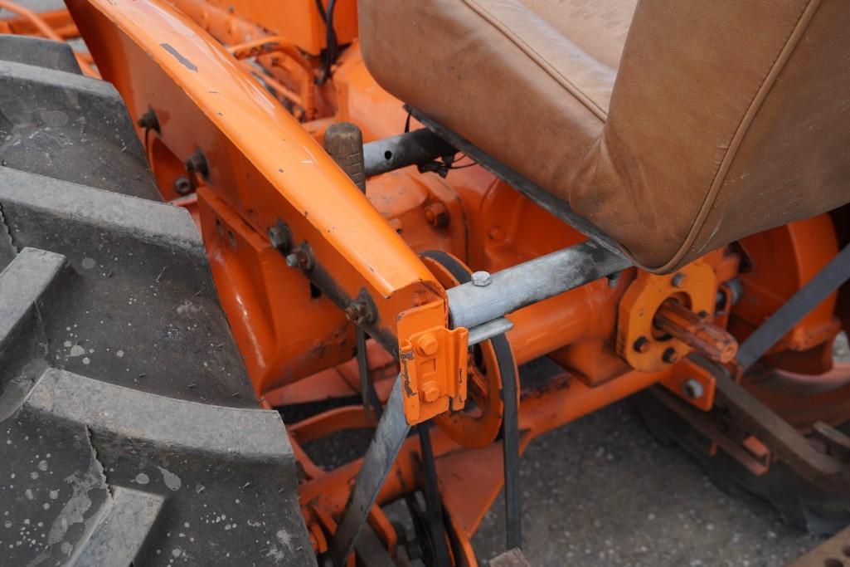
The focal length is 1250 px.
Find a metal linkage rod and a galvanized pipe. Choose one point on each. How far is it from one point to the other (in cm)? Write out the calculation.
Metal linkage rod: pixel (371, 475), depth: about 142.9 cm
Galvanized pipe: pixel (530, 282), depth: about 132.5 cm
Offset across the image: about 27.9 cm
Depth offset = 142.9 - 132.5 = 10.4 cm
Total distance = sqrt(offset across the image^2 + depth offset^2) = sqrt(27.9^2 + 10.4^2) = 29.8 cm
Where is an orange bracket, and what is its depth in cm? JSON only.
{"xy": [431, 363], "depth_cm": 124.0}
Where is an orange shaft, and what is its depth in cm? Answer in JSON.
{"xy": [695, 331], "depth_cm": 164.9}
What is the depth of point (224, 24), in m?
2.304
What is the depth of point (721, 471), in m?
2.273
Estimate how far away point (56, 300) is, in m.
1.239
